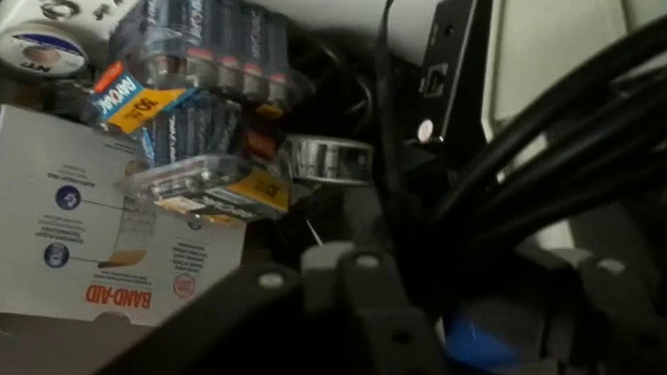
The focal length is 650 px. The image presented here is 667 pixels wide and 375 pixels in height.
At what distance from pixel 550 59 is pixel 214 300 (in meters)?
0.169

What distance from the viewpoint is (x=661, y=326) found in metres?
0.102

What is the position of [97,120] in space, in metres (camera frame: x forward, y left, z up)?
(0.333, 0.124, 0.035)

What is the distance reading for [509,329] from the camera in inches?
4.25

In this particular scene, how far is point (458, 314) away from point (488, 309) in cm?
2.1

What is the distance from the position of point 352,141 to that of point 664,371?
25.8 centimetres

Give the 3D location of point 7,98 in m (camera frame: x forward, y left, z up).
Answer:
(0.333, 0.171, 0.047)

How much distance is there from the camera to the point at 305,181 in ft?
1.119

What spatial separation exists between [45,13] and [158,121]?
0.232ft

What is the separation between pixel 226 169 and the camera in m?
0.303

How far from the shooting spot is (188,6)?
0.285 m

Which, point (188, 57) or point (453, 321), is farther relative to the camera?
point (188, 57)

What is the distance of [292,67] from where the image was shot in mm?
318

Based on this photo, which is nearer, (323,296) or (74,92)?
(323,296)

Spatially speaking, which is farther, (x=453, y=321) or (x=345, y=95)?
(x=345, y=95)

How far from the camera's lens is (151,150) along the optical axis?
0.319 m

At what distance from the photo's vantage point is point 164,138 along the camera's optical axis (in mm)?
312

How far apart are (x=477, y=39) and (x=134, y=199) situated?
0.662 feet

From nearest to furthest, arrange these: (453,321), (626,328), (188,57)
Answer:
(626,328) < (453,321) < (188,57)

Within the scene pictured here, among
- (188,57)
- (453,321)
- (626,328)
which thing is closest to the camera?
(626,328)

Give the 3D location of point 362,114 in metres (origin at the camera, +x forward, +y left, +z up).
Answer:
(0.345, -0.015, 0.038)

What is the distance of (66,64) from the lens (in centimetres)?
32.7
